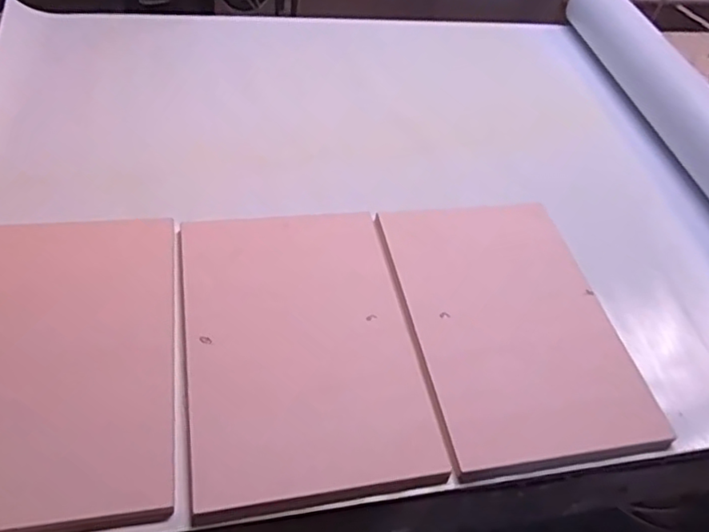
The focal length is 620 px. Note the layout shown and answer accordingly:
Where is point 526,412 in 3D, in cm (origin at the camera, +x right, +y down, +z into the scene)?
(25.0, 21.2, 89.5)

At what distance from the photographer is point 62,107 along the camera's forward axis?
1231 millimetres

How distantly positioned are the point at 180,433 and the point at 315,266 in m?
0.345

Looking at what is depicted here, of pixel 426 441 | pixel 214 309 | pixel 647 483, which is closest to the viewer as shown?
pixel 426 441

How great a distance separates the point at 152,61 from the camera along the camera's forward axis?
138.8cm

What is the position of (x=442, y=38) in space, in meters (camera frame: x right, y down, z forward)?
(0.230, -0.590, 1.600)

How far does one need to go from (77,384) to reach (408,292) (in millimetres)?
511

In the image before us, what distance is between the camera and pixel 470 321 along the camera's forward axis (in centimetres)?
98.4

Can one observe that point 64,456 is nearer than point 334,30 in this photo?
Yes

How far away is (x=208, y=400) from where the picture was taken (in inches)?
33.05

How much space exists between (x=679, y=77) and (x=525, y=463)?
105.2 centimetres

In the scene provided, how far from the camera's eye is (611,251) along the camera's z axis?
139.9 cm

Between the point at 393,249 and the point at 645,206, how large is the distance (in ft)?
2.264

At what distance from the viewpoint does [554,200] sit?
1485 millimetres

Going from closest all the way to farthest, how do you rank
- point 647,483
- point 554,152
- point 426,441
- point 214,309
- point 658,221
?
point 426,441, point 214,309, point 647,483, point 658,221, point 554,152

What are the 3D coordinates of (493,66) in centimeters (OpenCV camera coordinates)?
(35.8, -51.5, 158.8)

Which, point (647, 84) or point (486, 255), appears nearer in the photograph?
point (486, 255)

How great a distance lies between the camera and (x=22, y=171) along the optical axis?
3.686 ft

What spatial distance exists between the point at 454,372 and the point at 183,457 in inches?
15.73

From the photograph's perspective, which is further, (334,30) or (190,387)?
(334,30)

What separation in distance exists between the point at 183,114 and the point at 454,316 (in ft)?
2.589

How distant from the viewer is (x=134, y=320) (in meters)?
0.902

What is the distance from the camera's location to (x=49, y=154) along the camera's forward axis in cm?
116.9
